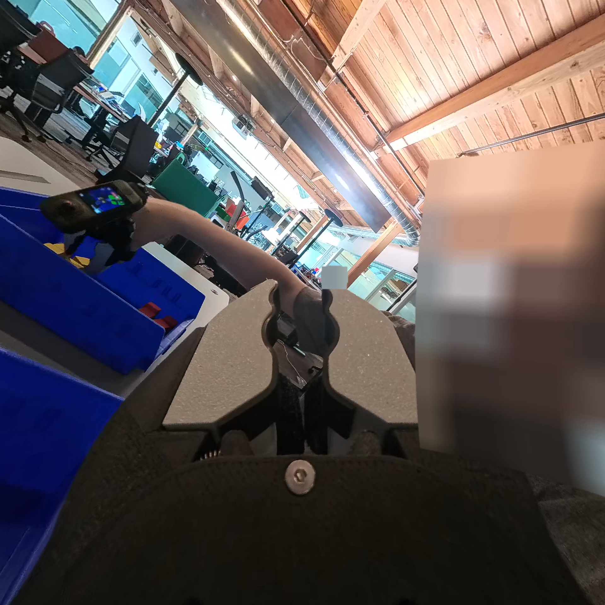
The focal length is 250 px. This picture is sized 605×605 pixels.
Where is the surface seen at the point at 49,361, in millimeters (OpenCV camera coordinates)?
(-308, 72, 310)

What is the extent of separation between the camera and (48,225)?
43.8 centimetres

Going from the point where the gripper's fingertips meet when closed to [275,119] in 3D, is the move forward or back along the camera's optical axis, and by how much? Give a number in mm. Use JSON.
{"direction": "forward", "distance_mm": 3869}

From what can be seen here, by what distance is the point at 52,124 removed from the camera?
3.857 meters

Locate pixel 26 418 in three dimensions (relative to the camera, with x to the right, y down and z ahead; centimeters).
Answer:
(-21.5, 9.0, 19.8)

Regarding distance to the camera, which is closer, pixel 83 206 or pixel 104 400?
pixel 104 400

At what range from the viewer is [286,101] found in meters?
3.854

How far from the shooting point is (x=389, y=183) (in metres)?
4.018

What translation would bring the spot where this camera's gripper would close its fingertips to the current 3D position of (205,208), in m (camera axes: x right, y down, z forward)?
(-0.751, -0.717, 1.825)

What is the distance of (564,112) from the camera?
2147 mm

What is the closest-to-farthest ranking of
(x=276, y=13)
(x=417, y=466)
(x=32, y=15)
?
(x=417, y=466) → (x=276, y=13) → (x=32, y=15)

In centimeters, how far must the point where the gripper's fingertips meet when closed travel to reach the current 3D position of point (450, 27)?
347.7

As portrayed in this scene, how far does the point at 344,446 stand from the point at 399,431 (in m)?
0.228

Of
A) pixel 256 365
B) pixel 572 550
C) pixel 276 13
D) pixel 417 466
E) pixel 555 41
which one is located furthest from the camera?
pixel 276 13

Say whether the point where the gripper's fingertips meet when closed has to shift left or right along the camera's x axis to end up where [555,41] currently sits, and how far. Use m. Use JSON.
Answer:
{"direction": "right", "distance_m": 1.808}

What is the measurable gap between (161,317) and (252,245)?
248 millimetres

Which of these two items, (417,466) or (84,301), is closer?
(417,466)

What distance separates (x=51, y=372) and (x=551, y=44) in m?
3.195

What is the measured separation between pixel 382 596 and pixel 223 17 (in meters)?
5.192

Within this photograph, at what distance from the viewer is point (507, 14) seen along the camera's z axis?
191.9cm

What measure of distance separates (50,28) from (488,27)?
4.564 m

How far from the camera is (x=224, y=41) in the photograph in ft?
11.526

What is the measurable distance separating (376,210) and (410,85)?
189.1cm

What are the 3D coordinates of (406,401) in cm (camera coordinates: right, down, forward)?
(2.8, 2.7, 6.8)

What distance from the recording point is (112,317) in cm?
33.6

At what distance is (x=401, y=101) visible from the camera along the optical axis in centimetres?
328.2

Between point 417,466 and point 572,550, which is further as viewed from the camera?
point 572,550
